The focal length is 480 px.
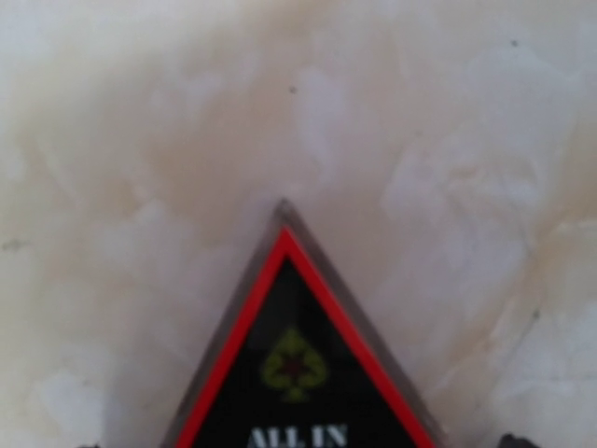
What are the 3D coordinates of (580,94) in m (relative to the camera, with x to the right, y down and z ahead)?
(0.060, -0.027, 0.089)

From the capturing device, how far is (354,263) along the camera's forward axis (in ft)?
0.305

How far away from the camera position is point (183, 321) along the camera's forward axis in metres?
0.095

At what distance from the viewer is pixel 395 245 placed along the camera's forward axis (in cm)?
9.2

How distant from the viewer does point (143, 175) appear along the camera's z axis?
0.093m

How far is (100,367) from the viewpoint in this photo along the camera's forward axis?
96 mm

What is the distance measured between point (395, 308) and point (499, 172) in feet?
0.113

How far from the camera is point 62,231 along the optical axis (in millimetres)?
95

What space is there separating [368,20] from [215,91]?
0.034 metres

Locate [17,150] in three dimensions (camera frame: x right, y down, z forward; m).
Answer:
(-0.060, -0.016, 0.094)

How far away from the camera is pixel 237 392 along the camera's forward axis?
0.278ft

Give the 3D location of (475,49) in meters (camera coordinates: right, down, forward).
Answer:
(0.037, -0.035, 0.090)

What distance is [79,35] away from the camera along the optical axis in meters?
0.092

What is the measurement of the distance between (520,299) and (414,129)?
0.041 meters

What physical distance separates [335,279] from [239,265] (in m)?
0.019

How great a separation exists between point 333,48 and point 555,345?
7.8 centimetres

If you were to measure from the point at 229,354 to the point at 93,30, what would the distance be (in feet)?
0.236

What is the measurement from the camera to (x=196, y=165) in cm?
9.3
